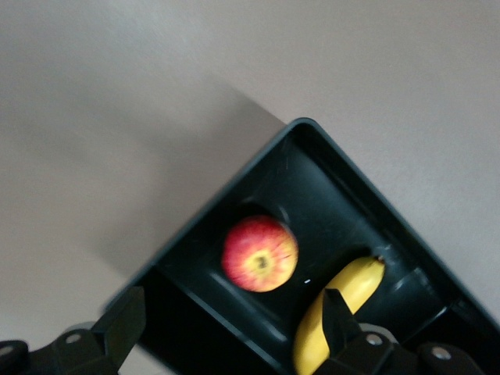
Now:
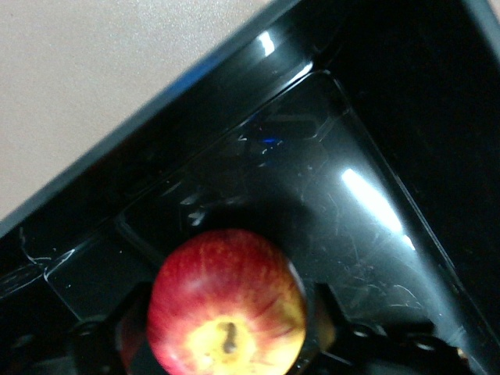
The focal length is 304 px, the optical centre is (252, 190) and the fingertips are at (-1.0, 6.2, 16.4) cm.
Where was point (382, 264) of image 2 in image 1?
[336, 220]
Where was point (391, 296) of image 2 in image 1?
[344, 236]
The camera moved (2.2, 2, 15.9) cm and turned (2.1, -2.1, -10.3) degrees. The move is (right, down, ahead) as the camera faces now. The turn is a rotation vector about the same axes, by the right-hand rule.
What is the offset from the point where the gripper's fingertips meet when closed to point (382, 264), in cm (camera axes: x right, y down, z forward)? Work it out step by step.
Match in image 1: (336, 220)
Lens distortion: small
With the camera's turn undone = (336, 220) rotated by (-2.1, 2.1, 10.3) degrees = (341, 247)
Shift in x = 341 - 382 = -41 px
Pixels from centre = 341 - 252 = 89 px
Depth = (focal length * move right - pixels from centre * move ahead) / shift = (304 * 2.2 - 89 * 15.9) / (-41) = (668.8 - 1415.1) / (-41) = -746.3 / (-41) = 18.2 cm
Right of the camera = (x - centre x) * depth / focal length = (382 - 252) * 18.2 / 304 = 7.8 cm
Down from the camera = (y - centre y) * depth / focal length = (264 - 190) * 18.2 / 304 = 4.4 cm
Offset = (right, down, depth) - fingertips = (7.8, 4.4, 18.2) - (-1.0, 6.2, 16.4) = (8.8, -1.8, 1.8) cm
Would the fingertips close on that exact spot? no
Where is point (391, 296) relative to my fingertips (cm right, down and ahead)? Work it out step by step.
Match in image 1: (344, 236)
Lens distortion: small
With the camera's turn undone = (344, 236) rotated by (-2.1, 2.1, 10.3) degrees = (346, 265)
Shift in x = 346 - 391 = -45 px
Pixels from centre = 346 - 252 = 94 px
Depth = (focal length * move right - pixels from centre * move ahead) / shift = (304 * 2.2 - 94 * 15.9) / (-45) = (668.8 - 1494.6) / (-45) = -825.8 / (-45) = 18.4 cm
Right of the camera = (x - centre x) * depth / focal length = (391 - 252) * 18.4 / 304 = 8.4 cm
Down from the camera = (y - centre y) * depth / focal length = (296 - 190) * 18.4 / 304 = 6.4 cm
Offset = (right, down, depth) - fingertips = (8.4, 6.4, 18.4) - (-1.0, 6.2, 16.4) = (9.4, 0.2, 2.0) cm
Would the fingertips close on that exact spot? no
